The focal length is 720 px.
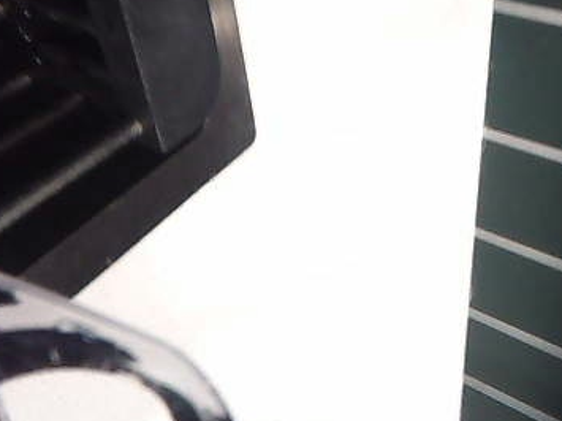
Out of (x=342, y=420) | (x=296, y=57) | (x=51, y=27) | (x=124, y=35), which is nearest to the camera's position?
(x=124, y=35)

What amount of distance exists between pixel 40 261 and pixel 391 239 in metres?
0.277

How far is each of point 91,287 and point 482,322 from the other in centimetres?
30.4

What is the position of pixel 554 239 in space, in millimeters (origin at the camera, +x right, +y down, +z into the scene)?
(156, 17, 405)

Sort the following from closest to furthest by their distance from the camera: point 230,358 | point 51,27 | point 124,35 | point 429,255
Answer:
point 124,35 → point 51,27 → point 230,358 → point 429,255

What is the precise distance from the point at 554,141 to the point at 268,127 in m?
0.152

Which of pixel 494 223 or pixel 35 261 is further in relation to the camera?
pixel 494 223

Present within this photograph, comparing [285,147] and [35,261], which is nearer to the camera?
[35,261]

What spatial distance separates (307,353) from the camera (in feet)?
1.451

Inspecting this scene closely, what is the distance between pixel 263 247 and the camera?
14.11 inches

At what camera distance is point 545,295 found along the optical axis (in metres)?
0.437

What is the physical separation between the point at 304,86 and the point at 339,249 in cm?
12.4

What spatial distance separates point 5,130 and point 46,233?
0.046 metres

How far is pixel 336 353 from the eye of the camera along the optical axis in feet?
1.564

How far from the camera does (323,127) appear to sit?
0.365m

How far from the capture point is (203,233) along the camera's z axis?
315 mm

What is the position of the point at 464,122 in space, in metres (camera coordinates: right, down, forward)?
(0.098, -0.047, 0.380)

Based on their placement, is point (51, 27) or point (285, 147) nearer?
point (51, 27)

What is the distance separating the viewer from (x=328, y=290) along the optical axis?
435 millimetres

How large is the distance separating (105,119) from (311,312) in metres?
0.206

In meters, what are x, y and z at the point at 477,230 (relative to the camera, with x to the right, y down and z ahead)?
(0.121, 0.012, 0.439)

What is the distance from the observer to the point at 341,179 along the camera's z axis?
0.399 meters

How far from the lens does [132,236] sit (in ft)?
0.877
